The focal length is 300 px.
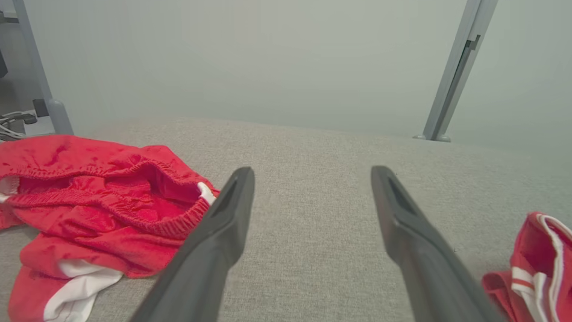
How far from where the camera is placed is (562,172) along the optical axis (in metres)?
0.40

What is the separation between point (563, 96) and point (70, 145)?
3.341ft

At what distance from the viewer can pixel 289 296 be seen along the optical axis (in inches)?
9.07

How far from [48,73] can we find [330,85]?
2.347 ft

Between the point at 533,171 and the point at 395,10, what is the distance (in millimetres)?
429

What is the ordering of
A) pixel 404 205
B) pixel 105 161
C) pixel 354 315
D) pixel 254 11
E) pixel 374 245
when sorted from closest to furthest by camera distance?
pixel 404 205 < pixel 354 315 < pixel 374 245 < pixel 105 161 < pixel 254 11

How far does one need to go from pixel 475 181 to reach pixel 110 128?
0.51 metres

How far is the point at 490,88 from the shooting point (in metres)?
0.70

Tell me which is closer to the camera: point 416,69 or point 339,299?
point 339,299

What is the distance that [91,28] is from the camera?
2.308 feet

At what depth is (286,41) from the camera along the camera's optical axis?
675 mm

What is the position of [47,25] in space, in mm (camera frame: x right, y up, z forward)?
(-556, 317, 710)

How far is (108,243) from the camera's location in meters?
0.23

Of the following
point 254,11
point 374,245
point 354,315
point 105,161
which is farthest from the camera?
point 254,11

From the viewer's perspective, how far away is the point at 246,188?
3.77 inches

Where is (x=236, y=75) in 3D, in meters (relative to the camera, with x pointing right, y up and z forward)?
(-0.119, 0.207, 0.732)

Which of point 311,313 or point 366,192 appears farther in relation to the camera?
point 366,192

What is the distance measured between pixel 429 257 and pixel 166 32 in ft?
2.50

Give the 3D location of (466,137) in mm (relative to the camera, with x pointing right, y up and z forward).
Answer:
(505, 63, 786)

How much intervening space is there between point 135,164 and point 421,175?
321 millimetres

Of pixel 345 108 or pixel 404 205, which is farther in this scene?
pixel 345 108

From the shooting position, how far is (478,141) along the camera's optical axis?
0.79m

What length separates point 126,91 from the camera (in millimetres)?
788
